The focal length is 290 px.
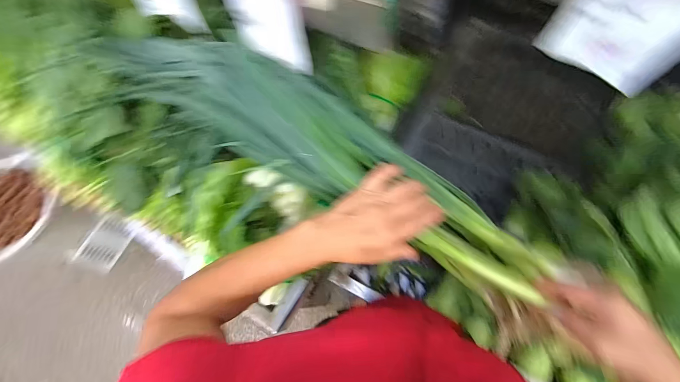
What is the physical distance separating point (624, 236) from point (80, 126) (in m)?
0.851

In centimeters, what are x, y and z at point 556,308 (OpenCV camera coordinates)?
(23.9, 13.0, 31.9)

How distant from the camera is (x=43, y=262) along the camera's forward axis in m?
1.176

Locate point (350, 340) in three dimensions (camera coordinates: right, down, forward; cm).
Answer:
(1.0, 14.6, 28.4)

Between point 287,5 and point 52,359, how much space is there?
5.809 feet

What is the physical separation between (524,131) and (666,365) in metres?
0.520

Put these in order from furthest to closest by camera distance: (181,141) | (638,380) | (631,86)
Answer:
(181,141), (631,86), (638,380)

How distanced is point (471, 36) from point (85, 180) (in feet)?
3.029

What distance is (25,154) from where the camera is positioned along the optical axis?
115.3cm

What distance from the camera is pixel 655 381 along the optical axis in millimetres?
269

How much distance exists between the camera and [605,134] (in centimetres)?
61.0

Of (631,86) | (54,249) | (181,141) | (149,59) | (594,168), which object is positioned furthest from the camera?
(54,249)

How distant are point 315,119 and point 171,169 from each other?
13.23 inches

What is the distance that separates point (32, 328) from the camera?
1.208 metres

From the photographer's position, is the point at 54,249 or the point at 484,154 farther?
the point at 54,249

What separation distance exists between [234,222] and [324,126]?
7.49 inches

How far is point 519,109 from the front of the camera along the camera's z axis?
672mm

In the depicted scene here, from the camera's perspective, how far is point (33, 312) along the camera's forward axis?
120.1 cm

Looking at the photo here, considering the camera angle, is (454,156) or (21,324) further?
(21,324)

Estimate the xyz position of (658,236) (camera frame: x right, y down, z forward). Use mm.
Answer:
(423, 60, 384)

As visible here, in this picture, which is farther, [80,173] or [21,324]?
[21,324]

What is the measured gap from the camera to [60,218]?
1164 millimetres

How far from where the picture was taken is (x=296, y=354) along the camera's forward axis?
10.43 inches
